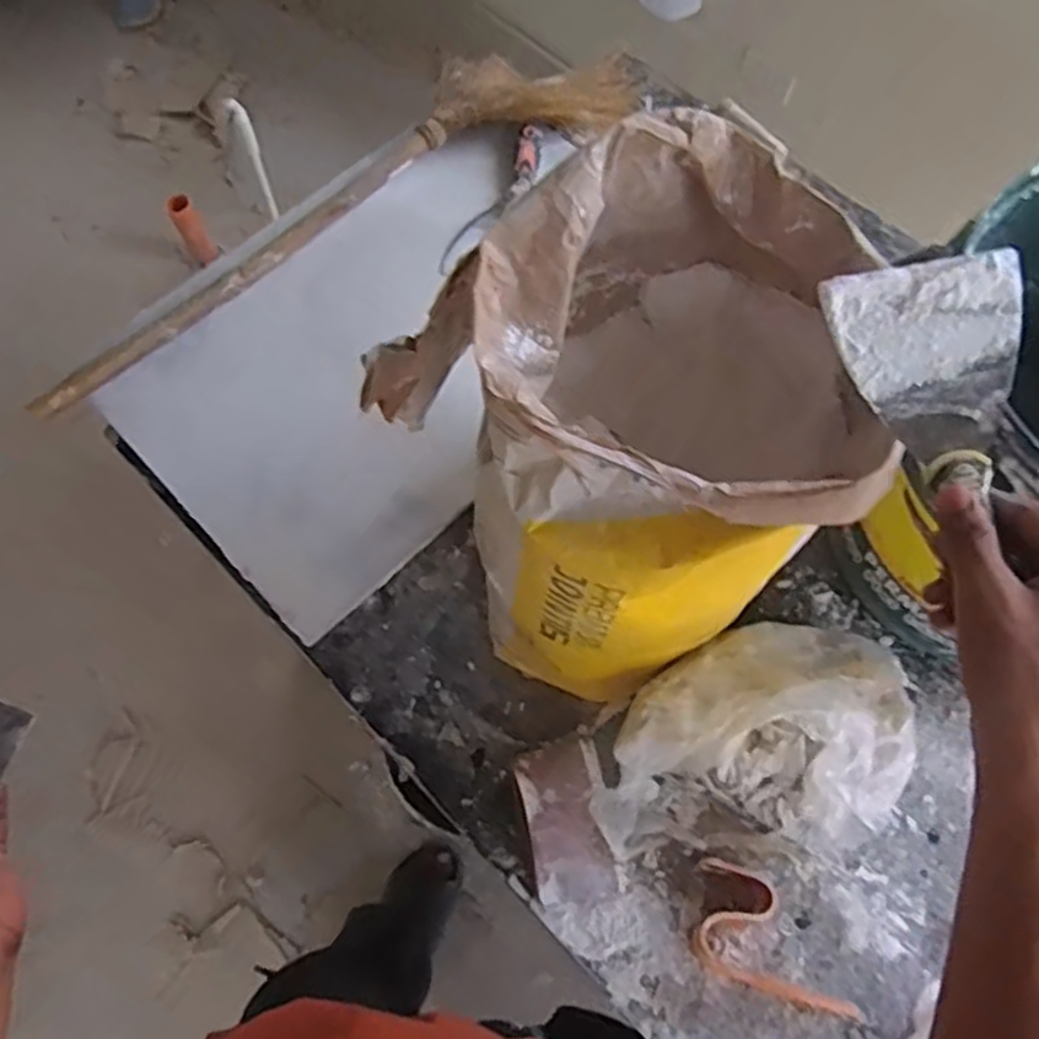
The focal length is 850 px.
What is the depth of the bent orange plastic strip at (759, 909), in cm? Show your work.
Edge pixels: (698, 862), (862, 1022)
Physical size ≈ 17.7 cm
Apparent size = √((862 - 698)² + (1022 - 862)²) = 229 px
Distance = focal length × physical size / apparent size = 850 × 17.7 / 229 = 65.7 cm
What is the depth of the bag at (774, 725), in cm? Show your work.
Edge pixels: (612, 747), (917, 747)
Physical size ≈ 24.0 cm
Apparent size = 917 - 612 = 305 px
Distance = focal length × physical size / apparent size = 850 × 24.0 / 305 = 66.9 cm
